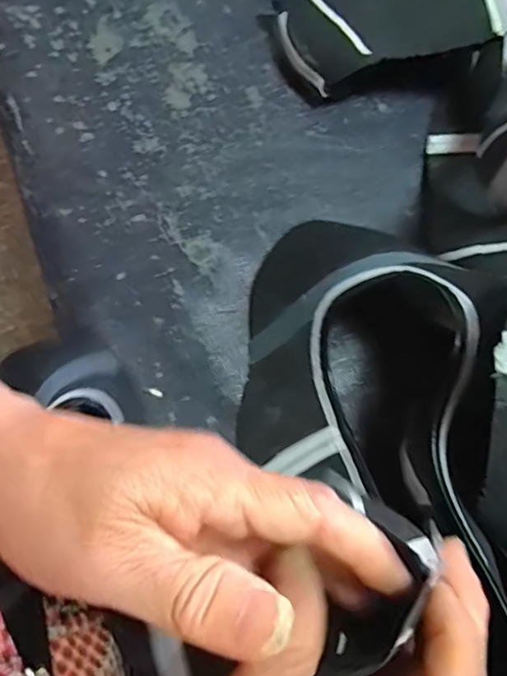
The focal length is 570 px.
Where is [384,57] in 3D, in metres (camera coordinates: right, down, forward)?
(0.084, -0.179, 0.348)

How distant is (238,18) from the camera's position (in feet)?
1.331

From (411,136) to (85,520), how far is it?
0.332 m

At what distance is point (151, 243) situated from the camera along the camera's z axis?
36.5 centimetres

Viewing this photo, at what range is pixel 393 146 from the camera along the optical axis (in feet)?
1.246

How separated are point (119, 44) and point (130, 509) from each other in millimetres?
363

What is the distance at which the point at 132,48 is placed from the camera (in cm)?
40.1

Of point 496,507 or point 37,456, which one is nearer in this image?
point 37,456

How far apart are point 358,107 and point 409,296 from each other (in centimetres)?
14.8

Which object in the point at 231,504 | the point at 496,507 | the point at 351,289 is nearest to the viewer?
the point at 231,504

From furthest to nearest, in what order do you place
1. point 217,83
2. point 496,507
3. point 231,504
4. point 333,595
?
point 217,83 → point 496,507 → point 333,595 → point 231,504

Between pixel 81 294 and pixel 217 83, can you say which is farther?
pixel 217 83

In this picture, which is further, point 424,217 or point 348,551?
point 424,217

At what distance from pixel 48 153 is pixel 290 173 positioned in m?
0.164

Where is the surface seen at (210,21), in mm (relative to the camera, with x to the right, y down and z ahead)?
(-32, -233, 405)

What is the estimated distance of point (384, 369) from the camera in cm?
34.3

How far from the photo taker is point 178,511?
0.160 m

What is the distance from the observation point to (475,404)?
0.255 meters

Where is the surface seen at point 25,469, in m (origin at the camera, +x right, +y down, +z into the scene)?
(-0.063, 0.036, 0.161)

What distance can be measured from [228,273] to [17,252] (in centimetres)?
94.1

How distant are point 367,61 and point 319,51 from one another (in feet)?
0.109

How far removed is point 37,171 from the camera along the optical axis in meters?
0.375

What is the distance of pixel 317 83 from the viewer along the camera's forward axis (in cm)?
36.6
